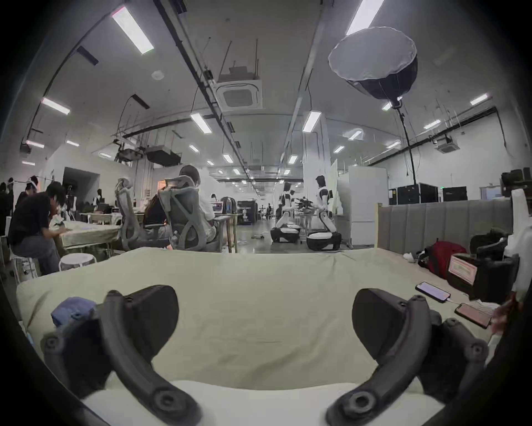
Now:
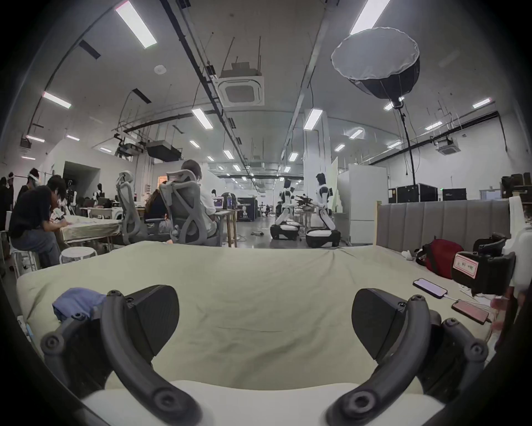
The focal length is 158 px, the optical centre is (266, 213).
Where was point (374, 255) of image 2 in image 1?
[375, 257]
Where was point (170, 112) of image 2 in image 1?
[169, 117]
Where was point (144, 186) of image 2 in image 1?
[143, 191]
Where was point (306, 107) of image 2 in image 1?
[304, 109]
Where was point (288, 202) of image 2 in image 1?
[288, 205]
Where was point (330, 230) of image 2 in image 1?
[331, 233]
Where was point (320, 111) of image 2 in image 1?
[318, 114]
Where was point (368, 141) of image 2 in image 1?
[367, 142]
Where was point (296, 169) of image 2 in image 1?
[295, 171]
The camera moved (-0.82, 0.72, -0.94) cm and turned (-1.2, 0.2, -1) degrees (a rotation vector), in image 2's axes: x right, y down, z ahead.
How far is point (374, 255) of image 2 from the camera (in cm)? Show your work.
In image 1: (375, 257)
Lens distortion: too large to triangulate
Depth by eye ≈ 86.0 cm
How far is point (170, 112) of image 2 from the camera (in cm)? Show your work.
In image 1: (169, 117)
Lens distortion: too large to triangulate
Depth by eye ≈ 471.9 cm
